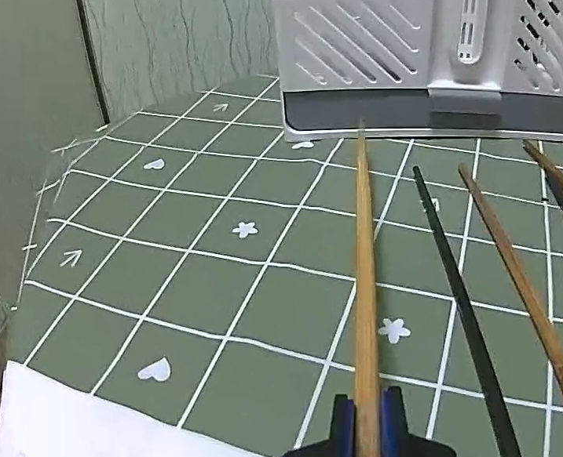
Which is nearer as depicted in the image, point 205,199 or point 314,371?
point 314,371

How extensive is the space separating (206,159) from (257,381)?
7.67 inches

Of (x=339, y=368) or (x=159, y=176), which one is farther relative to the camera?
(x=159, y=176)

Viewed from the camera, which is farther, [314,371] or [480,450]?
[314,371]

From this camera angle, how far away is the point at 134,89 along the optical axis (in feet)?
3.148

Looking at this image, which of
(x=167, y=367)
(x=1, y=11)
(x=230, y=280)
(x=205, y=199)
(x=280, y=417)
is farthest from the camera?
(x=1, y=11)

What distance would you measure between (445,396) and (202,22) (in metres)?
0.822

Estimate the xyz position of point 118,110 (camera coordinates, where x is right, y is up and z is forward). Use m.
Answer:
(-0.361, 0.263, 1.002)

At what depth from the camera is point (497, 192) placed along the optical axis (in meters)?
0.288

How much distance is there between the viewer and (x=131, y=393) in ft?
0.661

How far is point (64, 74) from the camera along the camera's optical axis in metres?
0.869

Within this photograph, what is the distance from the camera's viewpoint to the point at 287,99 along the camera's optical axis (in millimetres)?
337

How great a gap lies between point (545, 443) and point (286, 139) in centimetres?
27.1

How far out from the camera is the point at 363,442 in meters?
0.114

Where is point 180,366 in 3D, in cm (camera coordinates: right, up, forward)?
(-4.7, -6.1, 21.0)

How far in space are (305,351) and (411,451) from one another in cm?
12.5

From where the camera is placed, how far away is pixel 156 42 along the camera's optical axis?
879 mm

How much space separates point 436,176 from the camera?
0.305 meters

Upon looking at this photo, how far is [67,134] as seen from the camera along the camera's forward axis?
913 millimetres

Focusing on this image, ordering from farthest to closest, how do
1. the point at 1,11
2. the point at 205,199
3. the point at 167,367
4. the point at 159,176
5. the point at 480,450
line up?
the point at 1,11, the point at 159,176, the point at 205,199, the point at 167,367, the point at 480,450

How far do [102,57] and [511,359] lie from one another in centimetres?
97.8

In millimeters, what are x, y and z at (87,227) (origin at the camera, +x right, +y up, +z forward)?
(-127, 4, 298)

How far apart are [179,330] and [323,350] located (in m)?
0.071
